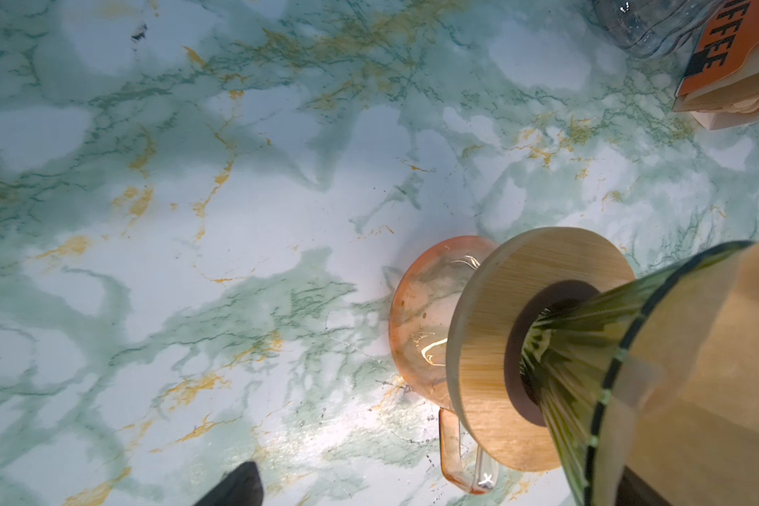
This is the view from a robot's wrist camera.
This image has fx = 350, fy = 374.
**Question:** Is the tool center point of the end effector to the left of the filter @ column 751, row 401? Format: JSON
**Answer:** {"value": true}

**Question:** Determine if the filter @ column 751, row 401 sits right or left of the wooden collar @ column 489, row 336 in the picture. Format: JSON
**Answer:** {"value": "right"}

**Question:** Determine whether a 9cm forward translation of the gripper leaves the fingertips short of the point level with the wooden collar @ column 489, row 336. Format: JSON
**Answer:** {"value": false}

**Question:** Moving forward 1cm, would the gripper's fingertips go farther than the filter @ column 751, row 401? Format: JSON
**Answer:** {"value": false}

